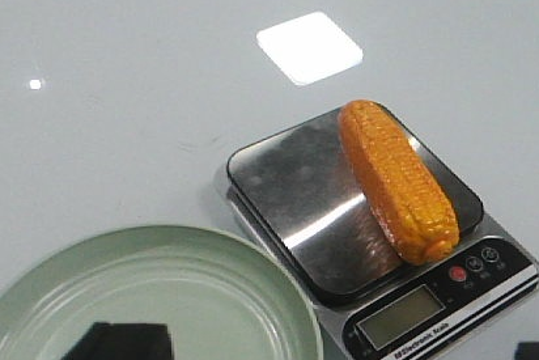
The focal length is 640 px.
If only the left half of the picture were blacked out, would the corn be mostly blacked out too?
No.
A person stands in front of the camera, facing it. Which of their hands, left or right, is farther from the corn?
Right.
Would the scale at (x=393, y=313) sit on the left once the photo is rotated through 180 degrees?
Yes.
